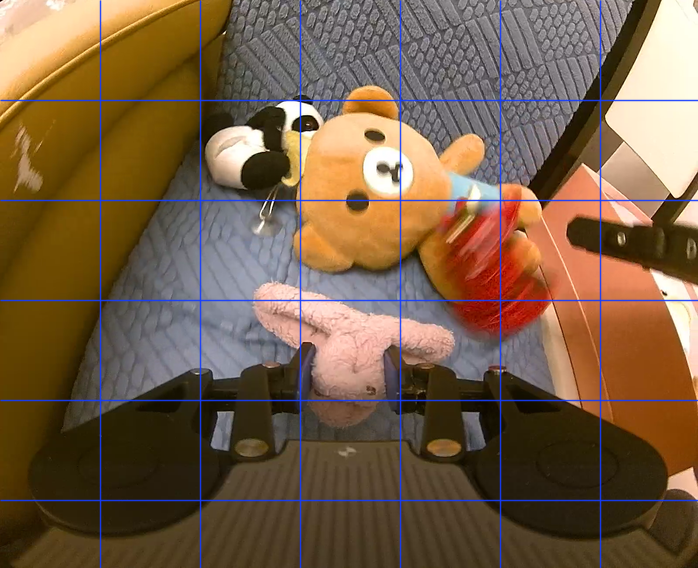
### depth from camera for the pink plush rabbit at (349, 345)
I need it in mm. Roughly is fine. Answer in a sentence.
The depth is 138 millimeters.

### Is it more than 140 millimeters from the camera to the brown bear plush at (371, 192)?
yes

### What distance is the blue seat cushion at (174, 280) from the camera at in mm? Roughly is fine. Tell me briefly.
Somewhere near 198 millimeters.

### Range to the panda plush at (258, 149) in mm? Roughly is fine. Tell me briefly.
238 millimeters or so.

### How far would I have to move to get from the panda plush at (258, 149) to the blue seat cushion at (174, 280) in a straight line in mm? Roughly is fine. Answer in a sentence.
I'd say 122 millimeters.

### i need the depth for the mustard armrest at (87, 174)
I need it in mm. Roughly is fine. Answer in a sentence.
The depth is 123 millimeters.

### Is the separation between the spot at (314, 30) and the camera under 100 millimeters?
no

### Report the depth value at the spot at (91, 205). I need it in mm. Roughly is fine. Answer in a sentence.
The spot at (91, 205) sits about 136 millimeters away.

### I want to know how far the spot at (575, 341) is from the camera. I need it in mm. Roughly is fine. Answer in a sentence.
It's 289 millimeters away.

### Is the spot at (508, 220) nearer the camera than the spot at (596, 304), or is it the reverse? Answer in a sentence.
The spot at (508, 220) is closest.

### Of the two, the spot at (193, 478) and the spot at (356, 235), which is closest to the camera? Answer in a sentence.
The spot at (193, 478) sits closer.

